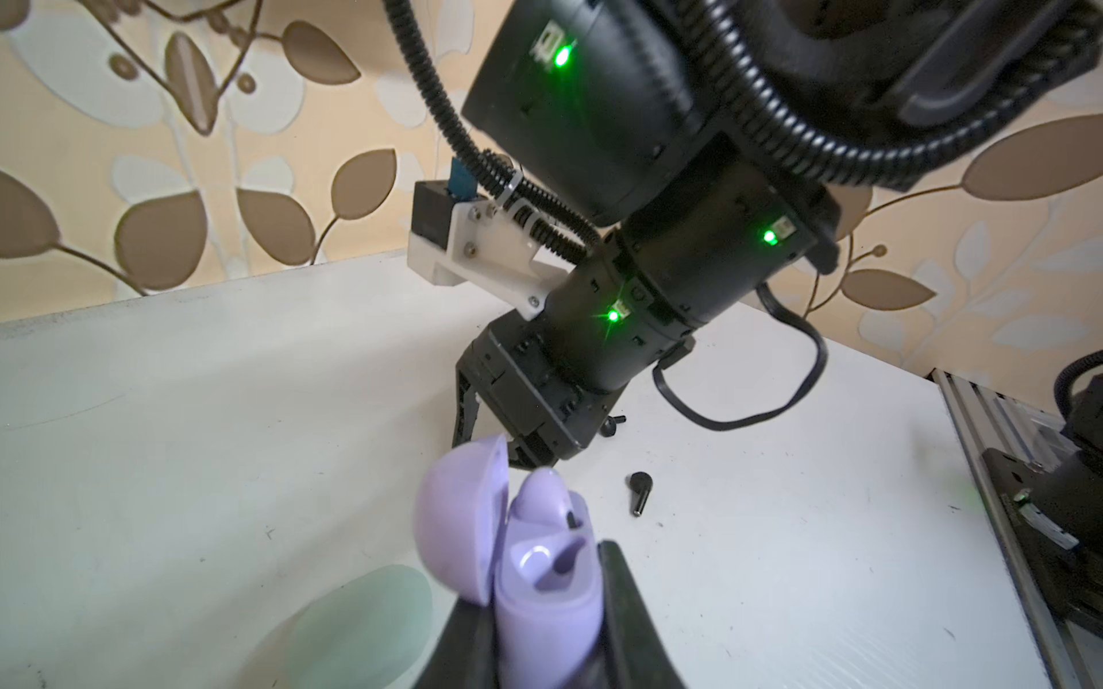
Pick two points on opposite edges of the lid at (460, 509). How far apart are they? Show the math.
Physical size: about 3.0 cm
Endpoints: (446, 587), (474, 441)
Apparent size = sqrt((474 - 446)^2 + (587 - 441)^2) = 149 px
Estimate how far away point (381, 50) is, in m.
0.481
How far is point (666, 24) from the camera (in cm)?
10.4
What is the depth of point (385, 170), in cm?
54.6
